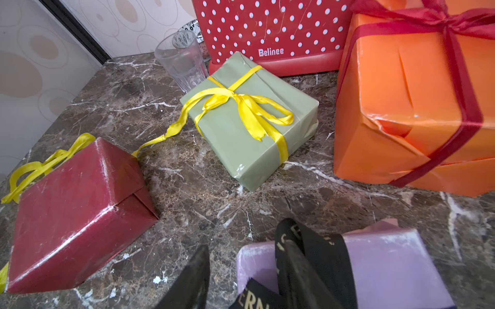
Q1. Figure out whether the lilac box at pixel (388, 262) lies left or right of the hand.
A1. Right for the lilac box at pixel (388, 262).

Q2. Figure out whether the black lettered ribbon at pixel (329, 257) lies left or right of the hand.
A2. Right for the black lettered ribbon at pixel (329, 257).

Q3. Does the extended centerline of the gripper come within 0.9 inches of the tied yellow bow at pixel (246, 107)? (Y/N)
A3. N

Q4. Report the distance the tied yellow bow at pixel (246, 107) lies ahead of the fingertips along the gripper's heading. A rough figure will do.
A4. I'd say 16 centimeters.

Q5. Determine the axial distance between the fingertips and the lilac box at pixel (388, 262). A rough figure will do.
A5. 1 centimeter in the pointing direction.

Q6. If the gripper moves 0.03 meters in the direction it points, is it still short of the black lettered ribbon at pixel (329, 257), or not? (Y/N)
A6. N

